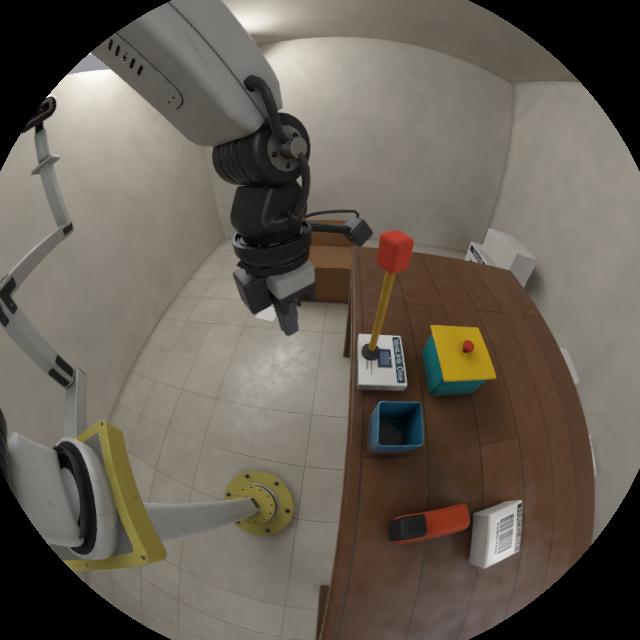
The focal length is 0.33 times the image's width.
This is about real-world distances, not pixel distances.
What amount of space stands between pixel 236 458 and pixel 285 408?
414 millimetres

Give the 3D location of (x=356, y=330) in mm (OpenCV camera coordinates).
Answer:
(97, 28, 562)

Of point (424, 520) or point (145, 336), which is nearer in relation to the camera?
point (424, 520)

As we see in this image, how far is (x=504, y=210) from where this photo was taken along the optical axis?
1.591 m

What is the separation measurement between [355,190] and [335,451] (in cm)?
238.6

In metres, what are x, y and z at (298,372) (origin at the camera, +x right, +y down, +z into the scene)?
(-0.134, 0.328, 1.297)

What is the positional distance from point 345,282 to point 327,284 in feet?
0.446

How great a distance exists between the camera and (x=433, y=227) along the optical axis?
218.6cm

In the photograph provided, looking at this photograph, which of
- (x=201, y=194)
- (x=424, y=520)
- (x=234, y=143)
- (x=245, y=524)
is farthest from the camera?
(x=201, y=194)

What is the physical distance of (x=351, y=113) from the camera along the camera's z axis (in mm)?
1370

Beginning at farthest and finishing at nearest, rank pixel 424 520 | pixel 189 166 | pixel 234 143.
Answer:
pixel 189 166
pixel 424 520
pixel 234 143

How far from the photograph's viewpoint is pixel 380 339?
50.5 cm

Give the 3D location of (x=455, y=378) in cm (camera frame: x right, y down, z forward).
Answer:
(26.4, 11.4, 34.6)

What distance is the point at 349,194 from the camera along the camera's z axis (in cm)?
206.9

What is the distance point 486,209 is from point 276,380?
2970mm

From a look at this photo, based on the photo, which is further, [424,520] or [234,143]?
[424,520]

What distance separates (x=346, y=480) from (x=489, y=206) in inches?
119.64

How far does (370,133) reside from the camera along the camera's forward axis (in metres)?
1.512

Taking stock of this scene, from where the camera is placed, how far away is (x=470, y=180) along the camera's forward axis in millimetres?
1625

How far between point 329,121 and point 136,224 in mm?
2024

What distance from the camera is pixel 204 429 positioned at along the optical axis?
1.022 meters

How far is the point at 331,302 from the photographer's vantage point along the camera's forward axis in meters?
1.704

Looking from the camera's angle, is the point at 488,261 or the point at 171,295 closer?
the point at 488,261
